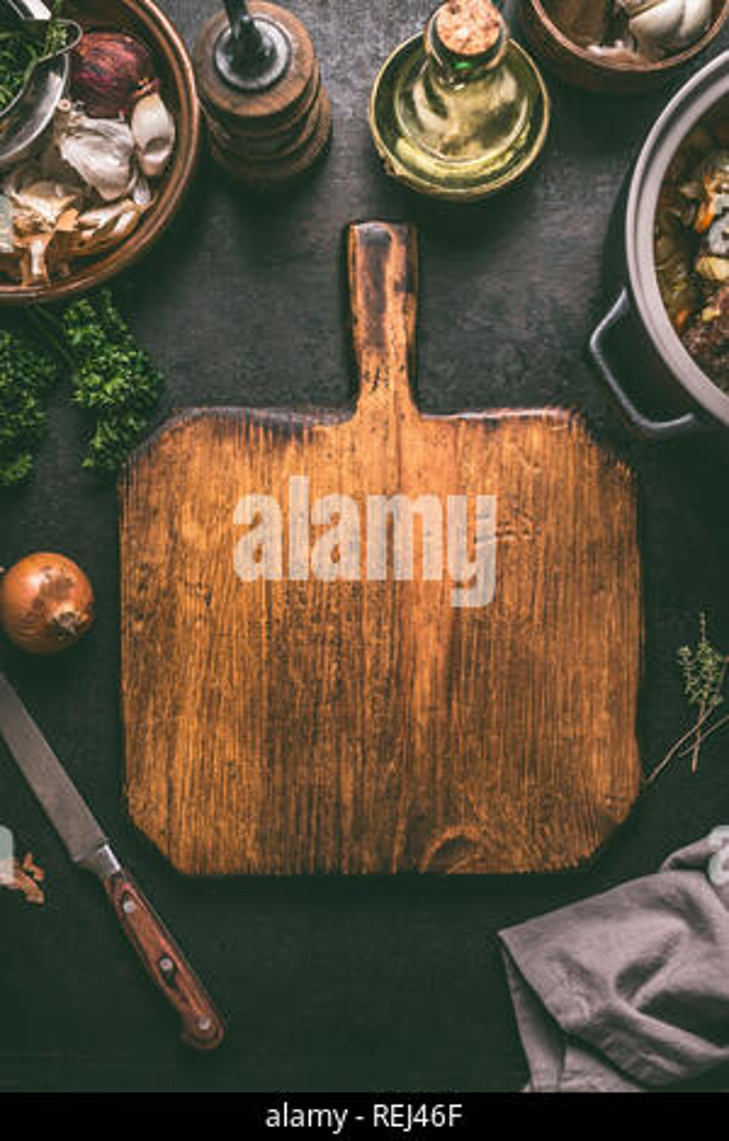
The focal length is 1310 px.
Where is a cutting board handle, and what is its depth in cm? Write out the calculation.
Pixel: (385, 314)
Edges: (382, 222), (387, 416)
Size in pixels = √((387 - 382)² + (416 - 222)²) = 194 px
True size ≈ 12.0 cm
Depth = focal length · true size / size in pixels = 1310 · 12.0 / 194 = 81.0 cm
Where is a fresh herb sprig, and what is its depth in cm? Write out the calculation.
Pixel: (105, 377)
Edges: (81, 302), (127, 455)
Size in pixels = √((127 - 81)² + (455 - 302)²) = 160 px
True size ≈ 10.0 cm
Depth = focal length · true size / size in pixels = 1310 · 10.0 / 160 = 81.9 cm
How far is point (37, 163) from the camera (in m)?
0.796
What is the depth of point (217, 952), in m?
0.859
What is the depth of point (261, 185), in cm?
82.9
